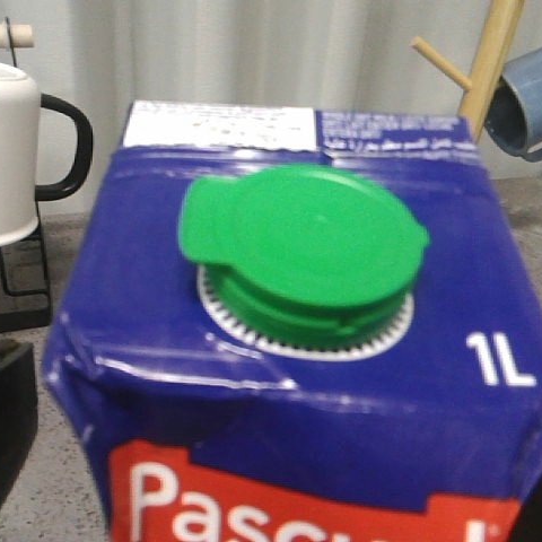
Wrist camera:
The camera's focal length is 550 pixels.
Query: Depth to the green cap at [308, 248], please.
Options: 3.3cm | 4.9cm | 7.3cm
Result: 7.3cm
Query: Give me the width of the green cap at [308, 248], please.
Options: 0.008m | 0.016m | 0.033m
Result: 0.033m
